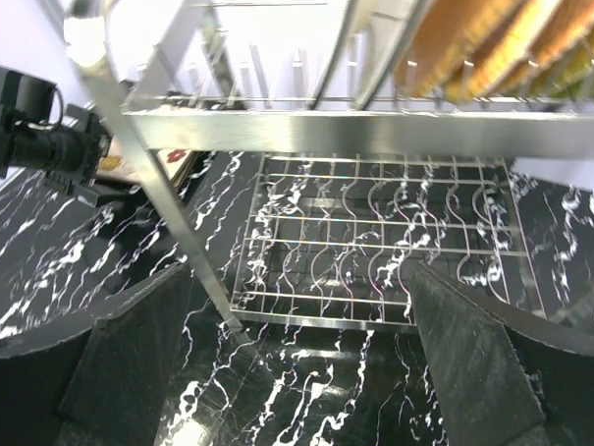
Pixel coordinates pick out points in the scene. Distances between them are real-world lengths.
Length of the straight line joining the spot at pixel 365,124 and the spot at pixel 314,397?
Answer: 37.2 centimeters
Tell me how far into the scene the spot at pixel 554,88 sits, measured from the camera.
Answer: 23.3 centimeters
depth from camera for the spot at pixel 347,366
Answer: 48.6 centimeters
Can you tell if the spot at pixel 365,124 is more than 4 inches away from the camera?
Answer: yep
